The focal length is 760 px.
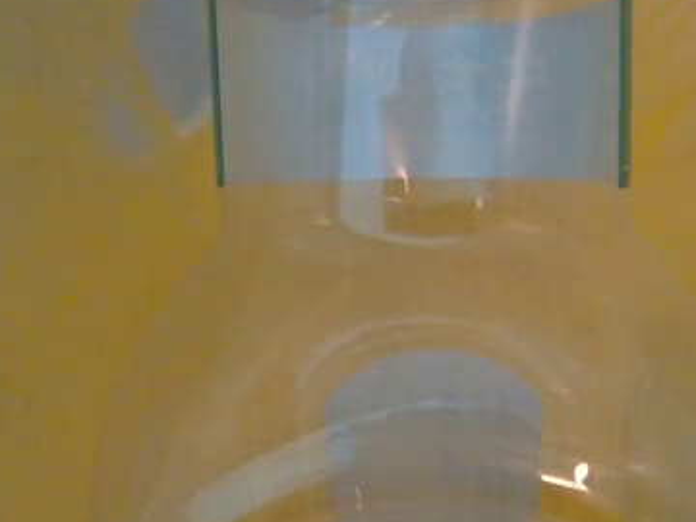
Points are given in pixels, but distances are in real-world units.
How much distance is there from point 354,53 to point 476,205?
1.47 inches

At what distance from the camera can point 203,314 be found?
13.4 centimetres

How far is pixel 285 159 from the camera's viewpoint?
13.5 cm

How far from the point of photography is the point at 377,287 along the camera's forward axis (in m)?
0.141

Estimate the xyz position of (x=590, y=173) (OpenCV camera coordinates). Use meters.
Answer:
(0.048, -0.017, 0.145)

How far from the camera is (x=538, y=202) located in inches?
5.78

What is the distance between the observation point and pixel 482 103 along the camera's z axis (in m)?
0.137

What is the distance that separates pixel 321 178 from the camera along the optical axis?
0.136 metres

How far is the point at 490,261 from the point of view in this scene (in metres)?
0.145

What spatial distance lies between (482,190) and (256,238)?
0.044 meters

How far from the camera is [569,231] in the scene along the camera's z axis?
0.485 feet

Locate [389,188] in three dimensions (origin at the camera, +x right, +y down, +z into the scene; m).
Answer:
(0.008, -0.013, 0.141)

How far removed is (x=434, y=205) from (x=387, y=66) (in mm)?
27

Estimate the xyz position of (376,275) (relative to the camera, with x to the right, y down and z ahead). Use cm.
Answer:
(0.5, 0.3, 14.2)

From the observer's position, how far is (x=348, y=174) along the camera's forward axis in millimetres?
136
